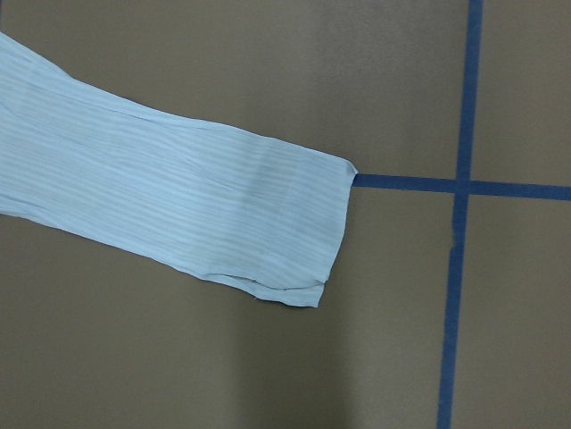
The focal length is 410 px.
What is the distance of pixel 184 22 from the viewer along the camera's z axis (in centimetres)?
33.7

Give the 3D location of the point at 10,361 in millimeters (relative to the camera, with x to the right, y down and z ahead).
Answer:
(-241, 129, 358)

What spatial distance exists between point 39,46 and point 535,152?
410mm

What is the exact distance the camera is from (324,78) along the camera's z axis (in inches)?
12.58

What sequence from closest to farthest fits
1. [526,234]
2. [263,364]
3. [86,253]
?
[526,234] → [263,364] → [86,253]

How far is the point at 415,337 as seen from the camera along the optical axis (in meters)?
0.308

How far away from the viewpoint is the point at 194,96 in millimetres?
335

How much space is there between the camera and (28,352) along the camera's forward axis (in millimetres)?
356

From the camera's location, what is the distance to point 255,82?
32.8cm

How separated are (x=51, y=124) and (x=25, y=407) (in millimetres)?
245

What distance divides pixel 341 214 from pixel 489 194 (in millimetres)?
108

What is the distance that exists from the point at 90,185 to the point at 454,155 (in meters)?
0.292

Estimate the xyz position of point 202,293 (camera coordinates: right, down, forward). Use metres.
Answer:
(-0.068, 0.065, 0.334)

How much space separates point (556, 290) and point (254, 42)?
291 millimetres

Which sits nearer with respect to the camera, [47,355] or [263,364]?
[263,364]

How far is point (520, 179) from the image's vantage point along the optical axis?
11.71 inches

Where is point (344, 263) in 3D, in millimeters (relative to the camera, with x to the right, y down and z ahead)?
(45, 38, 317)

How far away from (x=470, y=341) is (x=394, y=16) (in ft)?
0.815

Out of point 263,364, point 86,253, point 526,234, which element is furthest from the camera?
point 86,253

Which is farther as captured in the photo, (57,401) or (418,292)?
(57,401)

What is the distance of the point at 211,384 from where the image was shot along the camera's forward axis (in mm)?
331

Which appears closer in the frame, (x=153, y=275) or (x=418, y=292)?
(x=418, y=292)

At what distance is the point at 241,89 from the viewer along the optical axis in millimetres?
329
